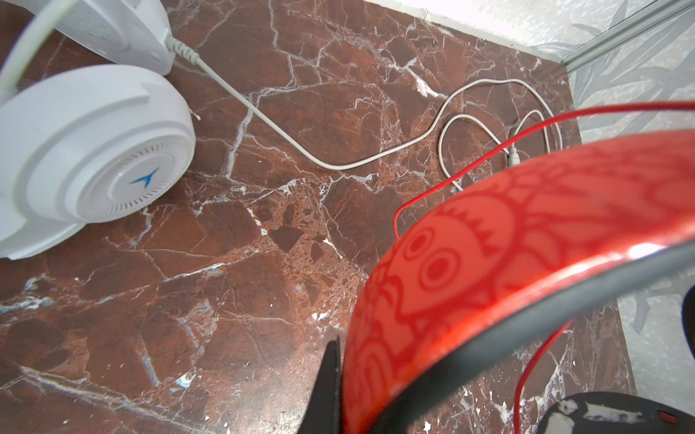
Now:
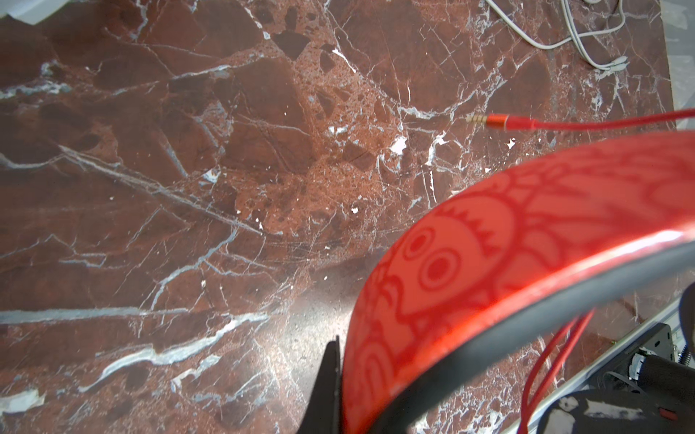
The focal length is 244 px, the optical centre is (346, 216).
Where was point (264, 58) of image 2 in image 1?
[258, 252]
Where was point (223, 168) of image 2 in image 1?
[198, 370]
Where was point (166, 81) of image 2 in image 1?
[157, 284]
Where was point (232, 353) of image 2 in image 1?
out of view
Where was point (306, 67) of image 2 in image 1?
[297, 258]
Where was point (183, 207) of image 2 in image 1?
[146, 421]
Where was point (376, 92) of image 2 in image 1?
[359, 275]
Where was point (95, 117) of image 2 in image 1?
[71, 330]
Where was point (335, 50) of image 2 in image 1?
[325, 239]
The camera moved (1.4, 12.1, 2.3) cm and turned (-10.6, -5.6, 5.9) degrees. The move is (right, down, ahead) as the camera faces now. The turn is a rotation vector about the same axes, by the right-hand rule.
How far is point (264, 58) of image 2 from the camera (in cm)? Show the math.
Same point in image 1: (258, 252)
Lens distortion: small, but non-square pixels can throw off triangulation
Depth by eye: about 20.6 cm
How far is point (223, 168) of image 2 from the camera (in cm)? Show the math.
Same point in image 1: (198, 370)
Lens distortion: small, but non-square pixels can throw off triangulation
Depth by eye: about 19.6 cm
